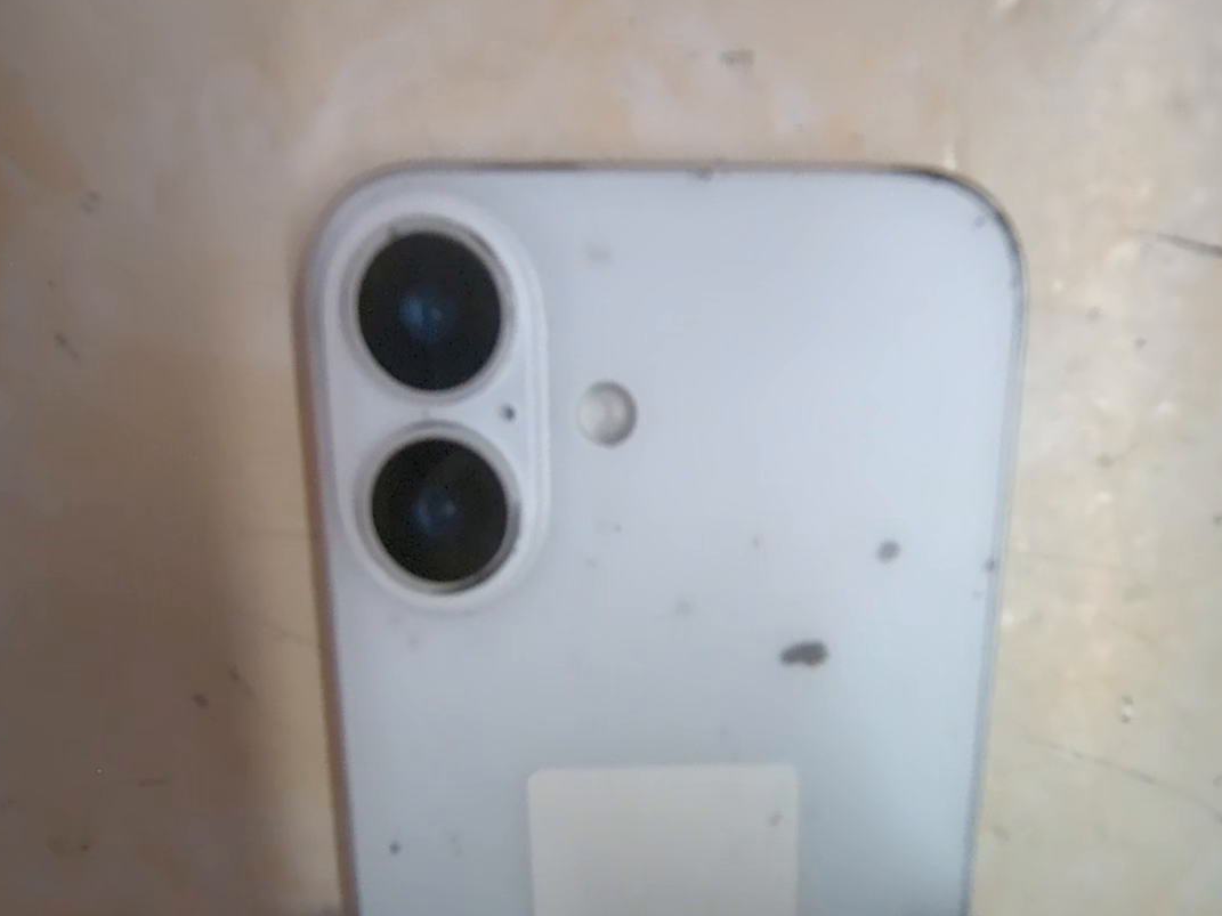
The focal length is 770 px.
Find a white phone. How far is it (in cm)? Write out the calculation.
Location: (665, 569)
Edges: (326, 695), (988, 695)
Size in pixels = 988 - 326 = 662 px
Real size ≈ 7.1 cm
Depth = focal length · real size / size in pixels = 770 · 7.1 / 662 = 8.3 cm
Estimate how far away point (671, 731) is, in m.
0.083
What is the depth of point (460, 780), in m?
0.084
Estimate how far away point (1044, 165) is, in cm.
8.0
